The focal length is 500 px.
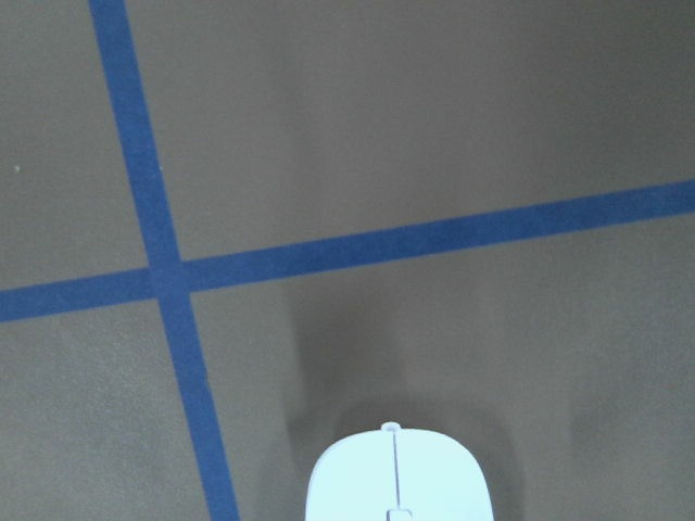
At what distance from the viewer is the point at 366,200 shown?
156mm

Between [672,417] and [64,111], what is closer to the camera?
[64,111]

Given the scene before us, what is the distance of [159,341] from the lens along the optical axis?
0.17m

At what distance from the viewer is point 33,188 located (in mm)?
156

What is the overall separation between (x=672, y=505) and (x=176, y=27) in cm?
22.9

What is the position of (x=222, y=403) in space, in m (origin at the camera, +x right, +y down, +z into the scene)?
(-0.043, 0.048, 0.171)

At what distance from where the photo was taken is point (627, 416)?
0.561 feet

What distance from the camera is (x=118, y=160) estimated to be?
0.15m

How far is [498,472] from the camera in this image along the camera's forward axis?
0.17 meters

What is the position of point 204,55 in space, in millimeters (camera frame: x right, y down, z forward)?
(-42, -61, 148)

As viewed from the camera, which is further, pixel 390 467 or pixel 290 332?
pixel 290 332

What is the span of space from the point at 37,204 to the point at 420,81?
124 mm

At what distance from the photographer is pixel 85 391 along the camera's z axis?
17.0cm

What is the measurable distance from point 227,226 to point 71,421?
89mm

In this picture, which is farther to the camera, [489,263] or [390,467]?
[489,263]

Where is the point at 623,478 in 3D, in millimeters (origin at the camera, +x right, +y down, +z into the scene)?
(97, 76, 176)

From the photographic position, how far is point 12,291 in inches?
6.41

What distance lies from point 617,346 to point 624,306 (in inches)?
0.54

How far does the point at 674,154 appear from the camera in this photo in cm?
15.3

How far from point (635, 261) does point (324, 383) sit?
10.8cm

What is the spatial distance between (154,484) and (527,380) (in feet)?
0.44
